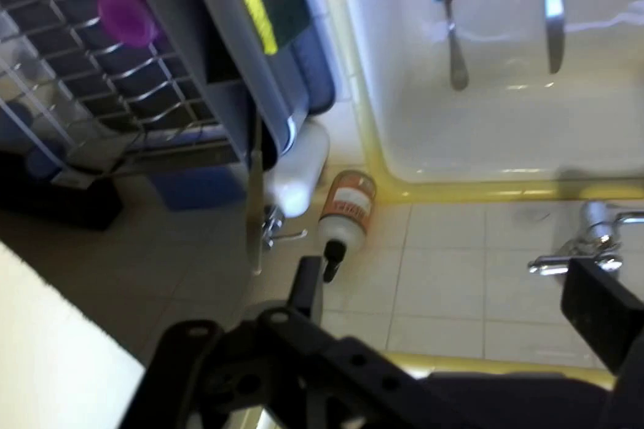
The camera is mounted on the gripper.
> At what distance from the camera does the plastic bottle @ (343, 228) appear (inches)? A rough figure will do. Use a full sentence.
The z-distance from the camera to the plastic bottle @ (343, 228) is 23 in.
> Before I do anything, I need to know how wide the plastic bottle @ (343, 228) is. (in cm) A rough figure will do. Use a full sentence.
Edge to edge, the plastic bottle @ (343, 228) spans 6 cm.
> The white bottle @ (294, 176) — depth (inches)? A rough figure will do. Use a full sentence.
Along the camera's viewing axis, the white bottle @ (294, 176) is 21 in out.
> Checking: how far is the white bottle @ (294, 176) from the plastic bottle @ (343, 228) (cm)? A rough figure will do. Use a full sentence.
distance from the white bottle @ (294, 176) to the plastic bottle @ (343, 228) is roughly 10 cm
